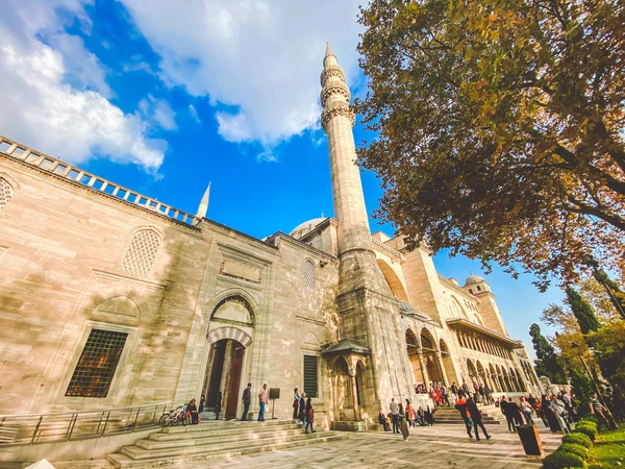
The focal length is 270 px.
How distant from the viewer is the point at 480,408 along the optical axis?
15148 millimetres

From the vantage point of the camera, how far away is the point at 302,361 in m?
12.9

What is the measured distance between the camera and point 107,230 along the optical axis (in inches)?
370

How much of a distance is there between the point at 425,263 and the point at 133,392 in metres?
23.0

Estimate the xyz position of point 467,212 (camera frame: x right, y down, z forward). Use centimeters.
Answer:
(419, -61, 726)

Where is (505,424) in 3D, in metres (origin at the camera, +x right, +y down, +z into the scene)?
(9.25, 9.10, 12.81)

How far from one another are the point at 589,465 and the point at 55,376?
12.1 metres

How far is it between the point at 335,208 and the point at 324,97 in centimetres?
1050

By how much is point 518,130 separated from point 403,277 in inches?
838

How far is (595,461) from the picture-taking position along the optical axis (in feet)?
16.6

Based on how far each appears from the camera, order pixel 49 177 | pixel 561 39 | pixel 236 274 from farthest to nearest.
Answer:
pixel 236 274, pixel 49 177, pixel 561 39

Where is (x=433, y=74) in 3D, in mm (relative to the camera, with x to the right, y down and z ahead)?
(3006, -3961, 6633)

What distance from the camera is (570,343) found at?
849 inches

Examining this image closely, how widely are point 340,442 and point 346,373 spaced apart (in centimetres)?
451

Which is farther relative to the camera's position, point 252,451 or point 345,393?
point 345,393

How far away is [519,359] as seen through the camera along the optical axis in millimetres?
33531

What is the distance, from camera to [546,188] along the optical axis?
6.77m

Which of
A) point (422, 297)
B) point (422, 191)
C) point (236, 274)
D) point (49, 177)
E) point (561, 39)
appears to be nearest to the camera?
point (561, 39)

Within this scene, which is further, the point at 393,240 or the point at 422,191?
the point at 393,240

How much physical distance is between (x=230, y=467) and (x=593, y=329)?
27449mm

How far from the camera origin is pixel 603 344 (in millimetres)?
18531

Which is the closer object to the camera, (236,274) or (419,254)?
(236,274)

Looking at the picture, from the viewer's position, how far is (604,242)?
7.91 metres
